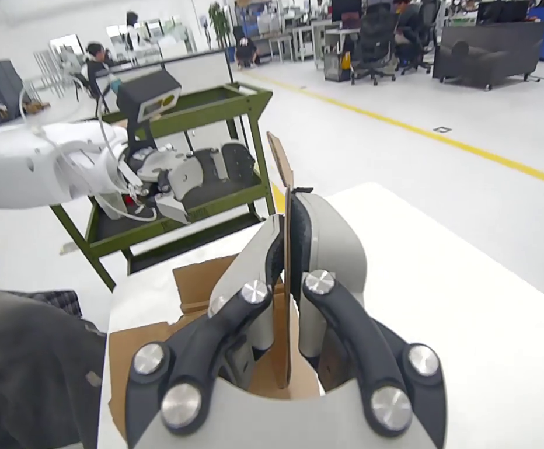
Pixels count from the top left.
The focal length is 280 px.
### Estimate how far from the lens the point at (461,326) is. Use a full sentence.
The camera sees the point at (461,326) at a depth of 1.1 feet.

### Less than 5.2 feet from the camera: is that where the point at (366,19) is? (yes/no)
No

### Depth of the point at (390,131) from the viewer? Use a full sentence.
The distance from the camera to the point at (390,131) is 7.9 feet.

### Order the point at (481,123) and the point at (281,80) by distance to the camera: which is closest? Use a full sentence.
In the depth comparison of the point at (481,123) and the point at (281,80), the closer one is the point at (481,123).

